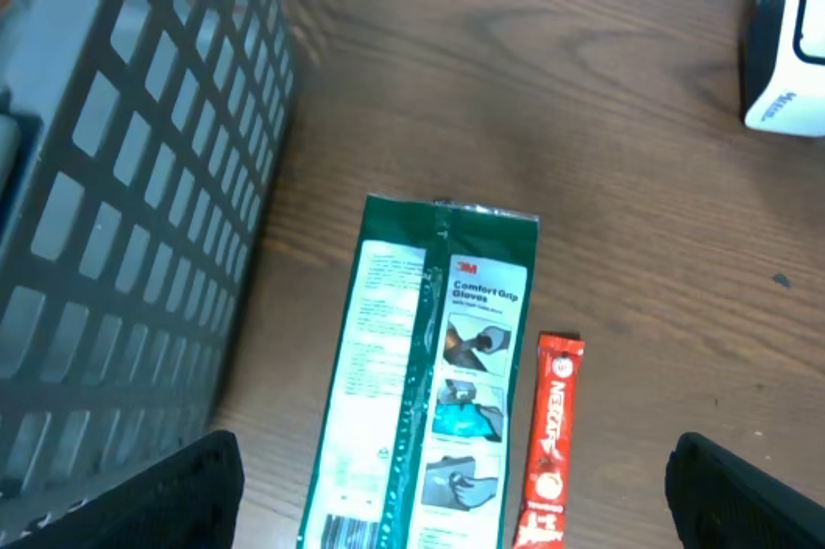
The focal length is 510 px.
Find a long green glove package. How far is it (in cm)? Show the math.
Location: (407, 488)
Endpoints: (332, 377), (511, 398)
Size in the image = √((511 − 332)² + (398 − 377)²) = 180 px
True size ≈ 12.9 cm
Depth = focal length × true size / size in the image = 510 × 12.9 / 180 = 36.5 cm
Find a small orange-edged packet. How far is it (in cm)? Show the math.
Location: (563, 373)
Endpoints: (529, 446), (570, 450)
Size in the image = √((570 − 529)² + (450 − 446)²) = 41 px
True size ≈ 2.9 cm
Depth = focal length × true size / size in the image = 510 × 2.9 / 41 = 36.1 cm
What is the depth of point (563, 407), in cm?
36.6
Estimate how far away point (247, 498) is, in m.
0.348
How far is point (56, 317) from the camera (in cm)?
15.9
